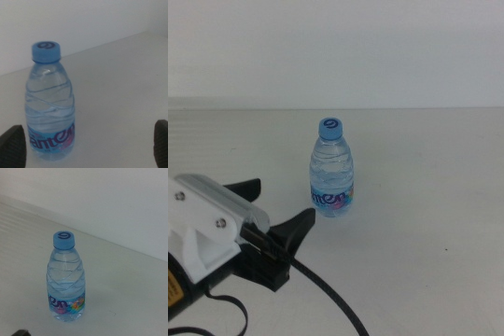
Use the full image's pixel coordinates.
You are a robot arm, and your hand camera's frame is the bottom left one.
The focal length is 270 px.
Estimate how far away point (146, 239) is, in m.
0.63
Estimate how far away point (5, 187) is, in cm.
80.1
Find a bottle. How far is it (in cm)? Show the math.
Position in the image: (66, 278)
Opposite edges: (46, 276), (85, 276)
Size in the image = 85 − 46 = 39 px
Physical size ≈ 6.2 cm
Depth = focal length × physical size ÷ size in the image = 270 × 6.2 ÷ 39 = 42.9 cm
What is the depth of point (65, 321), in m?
0.48
